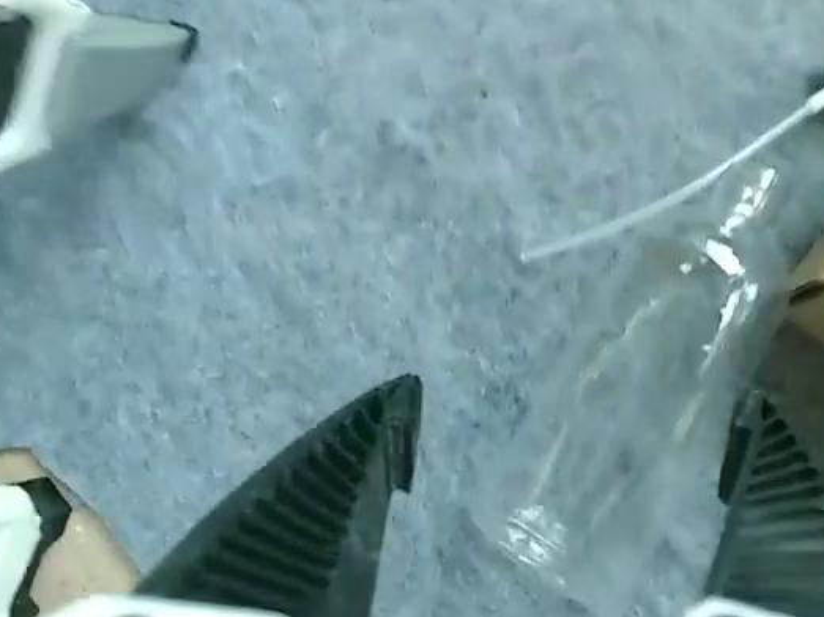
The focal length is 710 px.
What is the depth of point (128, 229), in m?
0.217
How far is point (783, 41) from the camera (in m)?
0.208
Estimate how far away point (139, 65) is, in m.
0.198
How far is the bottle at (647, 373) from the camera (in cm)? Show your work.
Physical size ≈ 12.6 cm
Opposite edges: (542, 574), (758, 165)
Apparent size = √((758 − 542)² + (574 − 165)²) = 463 px
Depth = focal length × physical size / apparent size = 710 × 12.6 / 463 = 19.3 cm
